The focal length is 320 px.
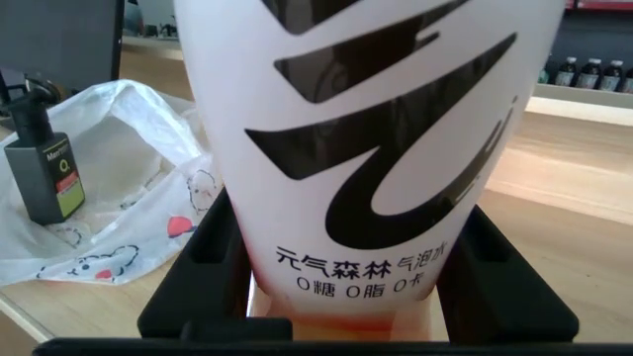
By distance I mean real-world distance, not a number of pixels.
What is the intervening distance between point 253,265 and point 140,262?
0.290 meters

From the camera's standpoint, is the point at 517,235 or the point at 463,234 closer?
the point at 463,234

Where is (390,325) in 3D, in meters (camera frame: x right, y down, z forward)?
(0.021, 0.041, 0.090)

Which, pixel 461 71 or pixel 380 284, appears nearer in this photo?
pixel 461 71

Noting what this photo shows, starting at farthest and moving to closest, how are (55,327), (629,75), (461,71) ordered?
(629,75)
(55,327)
(461,71)

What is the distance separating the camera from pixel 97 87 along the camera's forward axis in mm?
437

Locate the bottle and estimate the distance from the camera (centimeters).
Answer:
(357, 148), 5.4 centimeters

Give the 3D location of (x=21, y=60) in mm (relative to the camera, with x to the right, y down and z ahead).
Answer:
(-616, -249, 668)

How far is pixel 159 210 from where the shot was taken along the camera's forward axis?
35.3 centimetres

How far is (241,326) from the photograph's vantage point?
6.3 cm

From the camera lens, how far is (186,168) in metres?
0.404

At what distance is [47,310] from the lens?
0.281m

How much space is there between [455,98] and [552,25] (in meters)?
0.019

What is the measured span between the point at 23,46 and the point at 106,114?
41.0 cm

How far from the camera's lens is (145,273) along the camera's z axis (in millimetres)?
327

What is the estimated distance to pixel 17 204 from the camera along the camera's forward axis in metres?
0.382

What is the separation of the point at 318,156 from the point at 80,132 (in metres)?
0.503

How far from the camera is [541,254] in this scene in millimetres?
425
